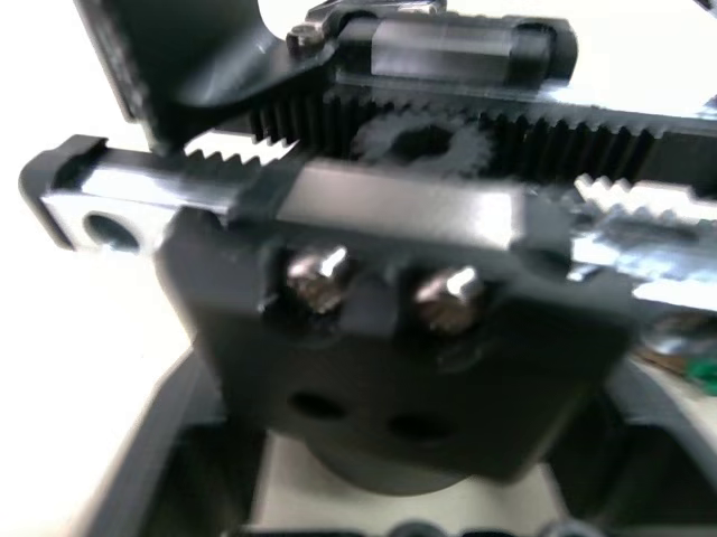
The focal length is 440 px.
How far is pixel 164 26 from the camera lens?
0.120ft

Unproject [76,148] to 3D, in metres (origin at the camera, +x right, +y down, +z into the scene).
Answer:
(-0.032, -0.014, 0.049)

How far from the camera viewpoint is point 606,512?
6.2 cm

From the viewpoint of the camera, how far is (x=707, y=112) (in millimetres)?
51

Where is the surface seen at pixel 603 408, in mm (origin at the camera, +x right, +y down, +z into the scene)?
(34, 20, 60)

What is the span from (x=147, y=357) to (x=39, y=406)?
2.4cm

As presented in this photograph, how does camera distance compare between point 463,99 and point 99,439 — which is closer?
point 463,99

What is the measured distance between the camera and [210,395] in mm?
60

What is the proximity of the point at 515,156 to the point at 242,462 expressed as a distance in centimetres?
6.0

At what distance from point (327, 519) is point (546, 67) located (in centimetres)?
8.2

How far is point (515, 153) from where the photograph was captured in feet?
0.20

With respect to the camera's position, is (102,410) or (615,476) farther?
(102,410)

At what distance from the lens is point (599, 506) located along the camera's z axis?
2.49 inches

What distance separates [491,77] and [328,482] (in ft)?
0.25

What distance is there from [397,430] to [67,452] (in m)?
0.07

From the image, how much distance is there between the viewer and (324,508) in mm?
80

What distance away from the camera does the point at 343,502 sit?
8.0cm

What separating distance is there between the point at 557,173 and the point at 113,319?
10.3 cm

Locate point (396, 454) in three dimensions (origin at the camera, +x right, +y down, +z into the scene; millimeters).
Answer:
(5, 25, 58)

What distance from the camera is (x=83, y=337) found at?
0.10m

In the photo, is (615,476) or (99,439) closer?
(615,476)
